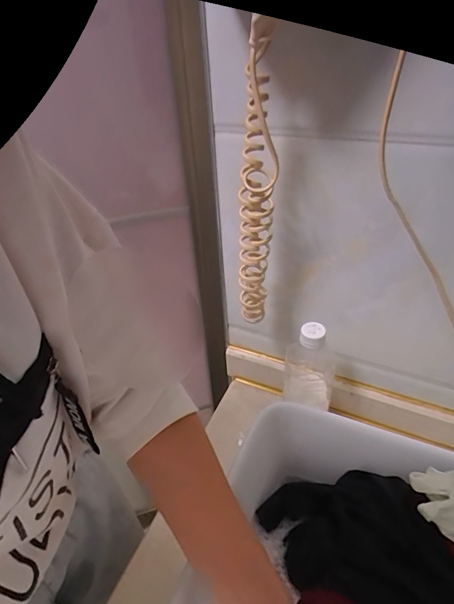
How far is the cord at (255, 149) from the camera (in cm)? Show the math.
Edge pixels: (267, 17), (251, 322)
True size ~ 32.4 cm
Size in pixels = sqrt((267 - 251)**2 + (322 - 17)**2) = 305 px
Focal length ~ 370 px
Depth = focal length * true size / size in pixels = 370 * 32.4 / 305 = 39.3 cm
